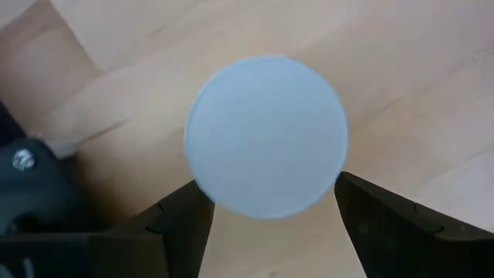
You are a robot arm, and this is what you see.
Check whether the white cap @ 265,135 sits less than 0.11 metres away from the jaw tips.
yes

